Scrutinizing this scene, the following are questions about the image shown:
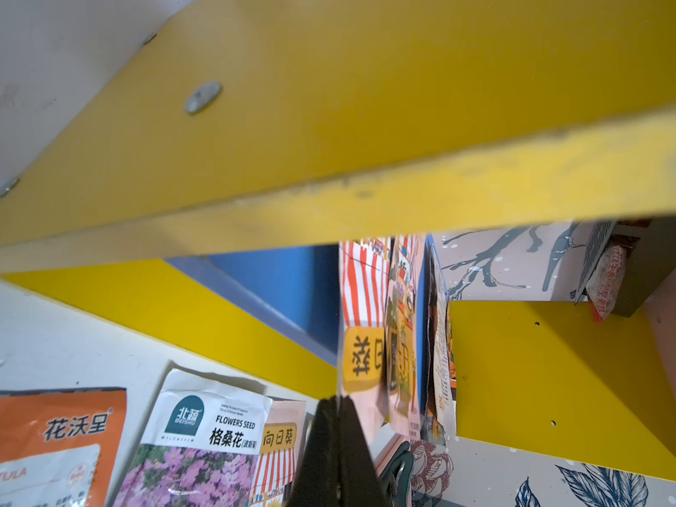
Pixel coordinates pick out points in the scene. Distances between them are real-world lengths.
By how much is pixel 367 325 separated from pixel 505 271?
712 millimetres

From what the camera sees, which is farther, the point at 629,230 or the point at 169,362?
the point at 629,230

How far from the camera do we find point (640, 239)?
284 mm

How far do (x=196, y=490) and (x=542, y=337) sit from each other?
1.561 ft

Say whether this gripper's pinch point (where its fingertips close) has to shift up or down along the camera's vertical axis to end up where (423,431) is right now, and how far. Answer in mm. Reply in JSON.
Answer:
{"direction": "down", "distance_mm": 87}

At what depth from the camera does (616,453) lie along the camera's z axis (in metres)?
0.352

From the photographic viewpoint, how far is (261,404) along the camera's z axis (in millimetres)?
261

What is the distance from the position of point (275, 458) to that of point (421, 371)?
6.74 inches

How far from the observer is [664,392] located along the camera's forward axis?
1.175 ft

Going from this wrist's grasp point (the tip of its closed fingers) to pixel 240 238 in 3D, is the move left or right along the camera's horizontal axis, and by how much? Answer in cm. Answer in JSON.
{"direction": "left", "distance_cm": 1.6}

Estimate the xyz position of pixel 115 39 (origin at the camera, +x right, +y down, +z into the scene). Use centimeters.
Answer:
(-14.1, -12.6, 17.6)

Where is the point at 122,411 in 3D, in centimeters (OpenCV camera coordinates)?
(-12.7, 8.7, 16.9)

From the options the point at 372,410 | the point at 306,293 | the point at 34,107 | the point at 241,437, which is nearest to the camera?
the point at 306,293

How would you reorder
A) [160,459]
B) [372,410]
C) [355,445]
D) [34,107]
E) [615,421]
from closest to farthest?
[355,445] < [372,410] < [34,107] < [160,459] < [615,421]

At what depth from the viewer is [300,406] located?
0.330m

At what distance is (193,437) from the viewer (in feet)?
0.672

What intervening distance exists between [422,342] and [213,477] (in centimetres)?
18.8

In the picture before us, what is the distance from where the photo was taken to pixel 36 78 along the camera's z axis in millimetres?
143

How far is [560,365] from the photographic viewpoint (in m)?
0.414

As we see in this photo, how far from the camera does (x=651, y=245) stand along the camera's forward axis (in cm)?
28.3

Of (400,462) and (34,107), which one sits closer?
(34,107)

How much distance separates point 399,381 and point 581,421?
0.389 metres

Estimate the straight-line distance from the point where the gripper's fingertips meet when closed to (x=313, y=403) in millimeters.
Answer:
292

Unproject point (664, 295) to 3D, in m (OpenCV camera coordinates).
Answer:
(0.405, 0.048, 0.357)

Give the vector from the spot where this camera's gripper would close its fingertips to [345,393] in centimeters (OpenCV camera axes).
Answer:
(0.3, -0.3, 0.3)

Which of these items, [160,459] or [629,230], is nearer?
[160,459]
